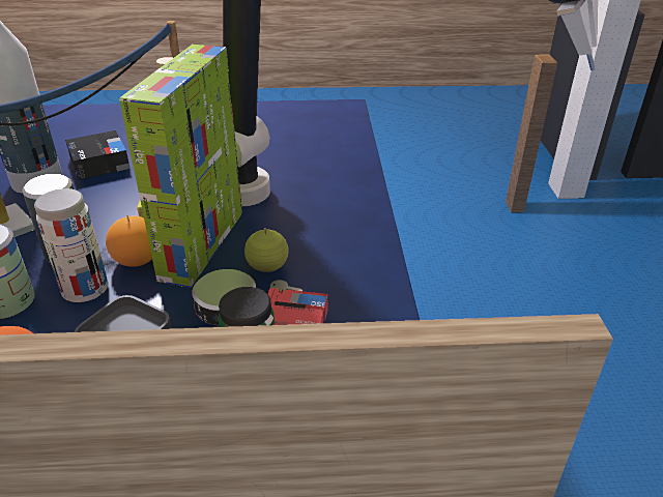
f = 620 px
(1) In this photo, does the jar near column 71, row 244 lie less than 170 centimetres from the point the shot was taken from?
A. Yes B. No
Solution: A
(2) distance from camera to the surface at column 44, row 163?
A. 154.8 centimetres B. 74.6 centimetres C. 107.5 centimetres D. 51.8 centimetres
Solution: C
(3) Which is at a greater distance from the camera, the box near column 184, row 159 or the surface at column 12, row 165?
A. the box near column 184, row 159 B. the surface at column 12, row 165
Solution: B
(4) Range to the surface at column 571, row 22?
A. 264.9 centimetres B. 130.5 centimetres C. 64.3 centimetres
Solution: C
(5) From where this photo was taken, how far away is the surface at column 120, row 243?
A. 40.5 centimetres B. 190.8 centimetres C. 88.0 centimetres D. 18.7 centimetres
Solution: C
